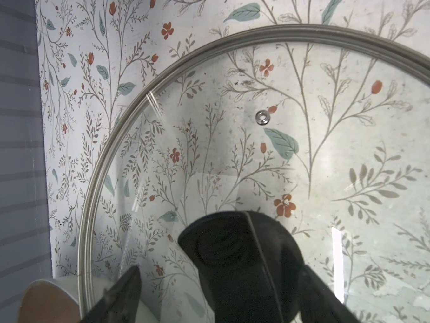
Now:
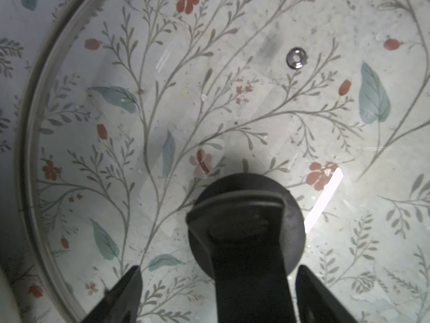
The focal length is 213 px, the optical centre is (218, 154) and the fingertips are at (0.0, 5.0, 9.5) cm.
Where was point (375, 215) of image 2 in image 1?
[340, 215]
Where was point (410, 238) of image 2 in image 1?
[382, 221]
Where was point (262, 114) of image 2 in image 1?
[231, 188]
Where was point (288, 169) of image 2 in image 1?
[263, 212]
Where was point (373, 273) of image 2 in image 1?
[376, 265]
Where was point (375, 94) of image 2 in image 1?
[282, 139]
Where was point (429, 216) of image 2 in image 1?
[384, 196]
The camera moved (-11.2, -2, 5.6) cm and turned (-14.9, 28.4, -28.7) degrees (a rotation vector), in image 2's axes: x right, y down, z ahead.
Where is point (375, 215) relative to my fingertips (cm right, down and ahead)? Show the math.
Match in image 1: (340, 215)
Lens distortion: small
Corrected for the turn = (340, 215) rotated by (14.9, -28.4, 28.7) degrees = (200, 175)
Parallax in x = 200 - 375 = -175 px
Pixels from centre = 200 - 218 = -18 px
Depth = (focal length × move right - pixels from centre × move ahead) / parallax = (213 × (-11.2) - (-18) × 5.6) / (-175) = (-2385.6 - (-100.8)) / (-175) = -2284.8 / (-175) = 13.1 cm
Right of the camera ≈ 9.7 cm
Down from the camera ≈ 3.5 cm
From the fingertips = (right, down, depth) - fingertips = (9.7, 3.5, 13.1) - (0.0, 5.0, 9.5) = (9.7, -1.5, 3.6) cm
Between the fingers? no
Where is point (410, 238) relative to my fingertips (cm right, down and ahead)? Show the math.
Match in image 1: (382, 221)
Lens distortion: small
Corrected for the turn = (382, 221) rotated by (14.9, -28.4, 28.7) degrees = (224, 190)
Parallax in x = 224 - 410 = -186 px
Pixels from centre = 224 - 218 = 6 px
Depth = (focal length × move right - pixels from centre × move ahead) / parallax = (213 × (-11.2) - 6 × 5.6) / (-186) = (-2385.6 - 33.6) / (-186) = -2419.2 / (-186) = 13.0 cm
Right of the camera ≈ 11.7 cm
Down from the camera ≈ 4.8 cm
From the fingertips = (right, down, depth) - fingertips = (11.7, 4.8, 13.0) - (0.0, 5.0, 9.5) = (11.7, -0.2, 3.5) cm
Between the fingers? no
